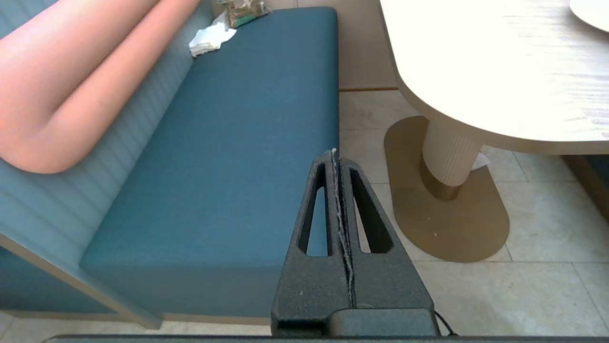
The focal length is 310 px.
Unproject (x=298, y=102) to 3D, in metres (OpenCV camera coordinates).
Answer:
(-0.021, -0.198, 0.852)

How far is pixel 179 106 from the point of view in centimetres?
90.4

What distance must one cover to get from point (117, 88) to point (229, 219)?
0.360 meters

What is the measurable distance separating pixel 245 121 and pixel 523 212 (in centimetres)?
100.6

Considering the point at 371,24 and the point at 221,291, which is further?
the point at 371,24

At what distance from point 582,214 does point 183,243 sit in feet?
4.186

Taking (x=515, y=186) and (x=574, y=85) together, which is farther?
(x=515, y=186)

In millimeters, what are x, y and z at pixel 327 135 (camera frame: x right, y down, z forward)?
(52, -96, 749)

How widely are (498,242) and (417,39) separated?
833 mm

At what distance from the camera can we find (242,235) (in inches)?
23.14

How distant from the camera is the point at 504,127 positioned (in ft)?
1.065

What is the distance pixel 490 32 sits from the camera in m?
0.473

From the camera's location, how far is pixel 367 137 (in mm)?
1418

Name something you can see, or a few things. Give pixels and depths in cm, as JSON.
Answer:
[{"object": "blue bench seat", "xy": [228, 143], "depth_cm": 76.9}]

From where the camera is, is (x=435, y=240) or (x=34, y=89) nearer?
(x=34, y=89)

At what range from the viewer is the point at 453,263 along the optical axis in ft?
3.311

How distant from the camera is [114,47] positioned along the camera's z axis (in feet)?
2.202

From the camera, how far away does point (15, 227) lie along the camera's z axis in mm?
478
